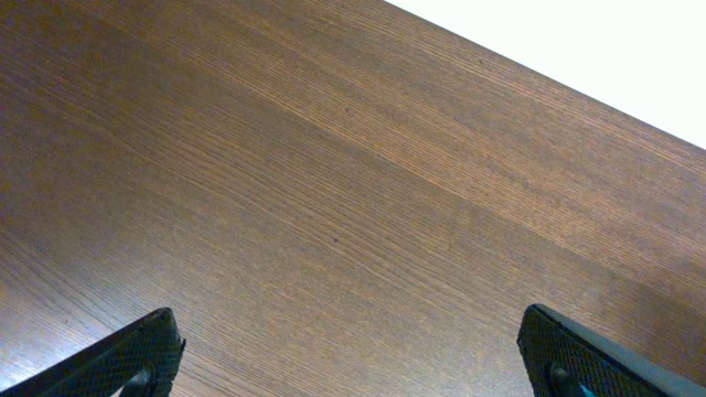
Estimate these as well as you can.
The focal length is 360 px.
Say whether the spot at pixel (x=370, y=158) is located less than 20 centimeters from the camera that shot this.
nope
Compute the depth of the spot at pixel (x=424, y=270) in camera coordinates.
The depth is 34.4 centimeters.
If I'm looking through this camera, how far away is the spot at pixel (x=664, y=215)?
That's 34.5 centimeters.
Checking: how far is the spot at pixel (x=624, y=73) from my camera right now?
Roughly 34.3 centimeters.
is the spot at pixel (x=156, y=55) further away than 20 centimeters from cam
yep
